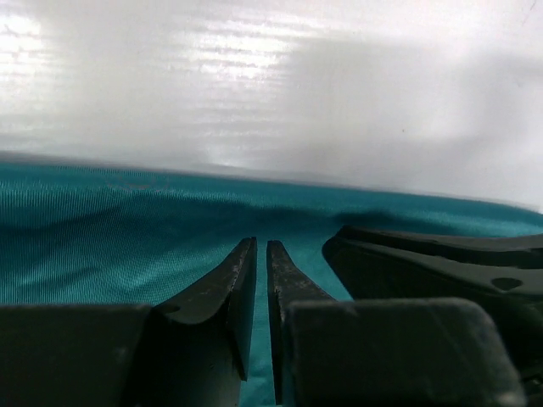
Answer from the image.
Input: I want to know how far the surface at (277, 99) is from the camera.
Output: I'd estimate 14.5 centimetres.
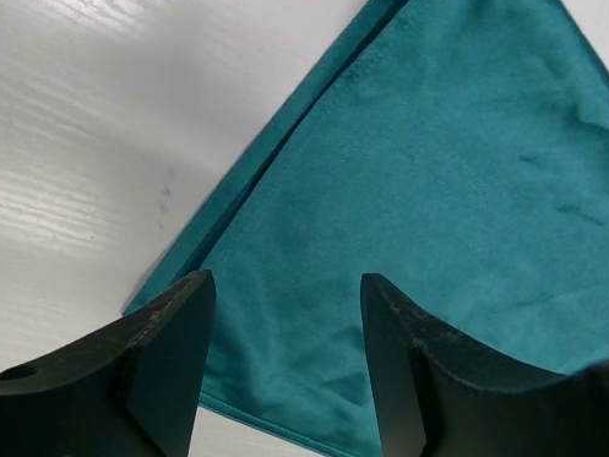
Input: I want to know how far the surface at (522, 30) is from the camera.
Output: I'd estimate 20.6 centimetres.
